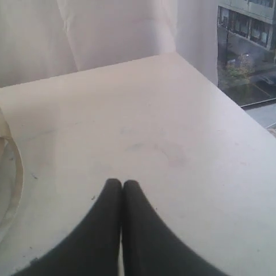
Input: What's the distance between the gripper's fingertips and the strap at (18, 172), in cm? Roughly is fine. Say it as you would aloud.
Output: thirty-four centimetres
